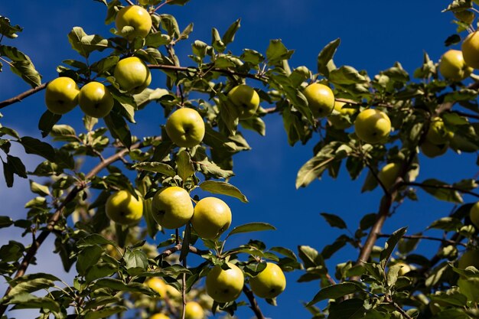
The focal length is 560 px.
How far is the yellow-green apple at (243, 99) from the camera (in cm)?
305.1
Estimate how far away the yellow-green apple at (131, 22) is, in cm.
291.8
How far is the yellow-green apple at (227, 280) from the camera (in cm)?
258.8
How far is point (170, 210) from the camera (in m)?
2.34
